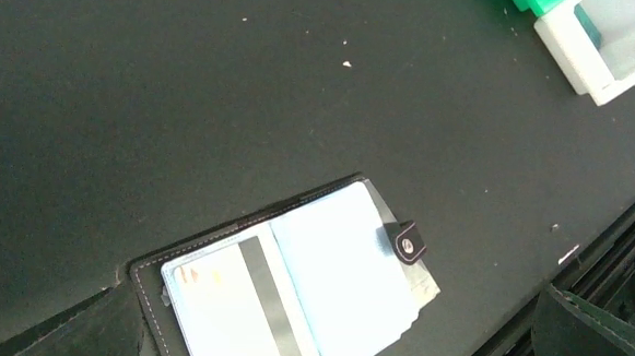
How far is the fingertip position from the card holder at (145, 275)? 5.7 in
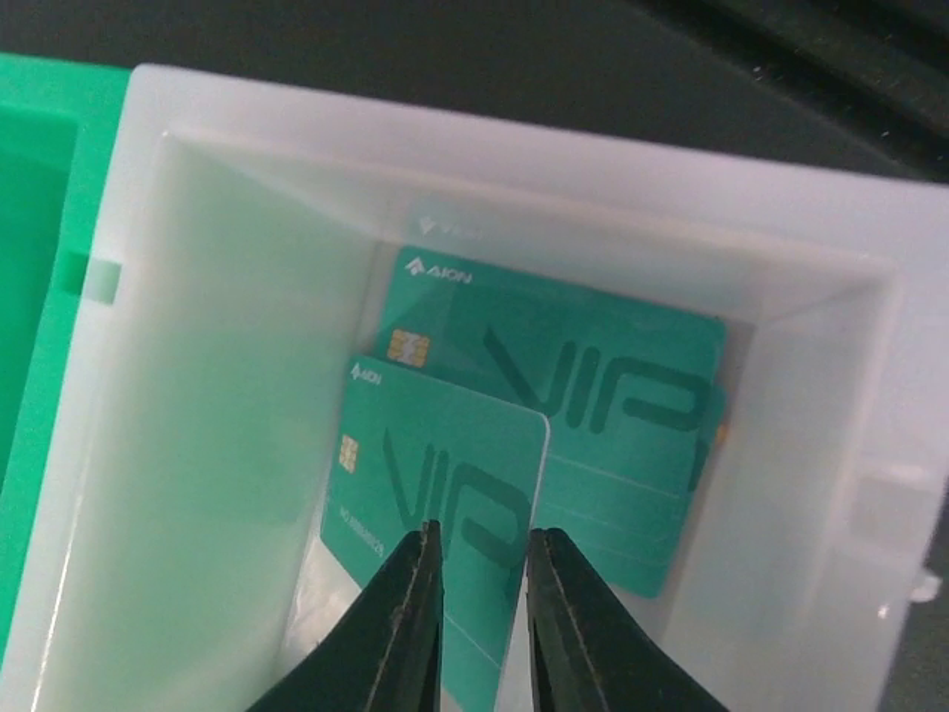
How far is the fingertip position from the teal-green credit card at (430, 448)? 1.6 in
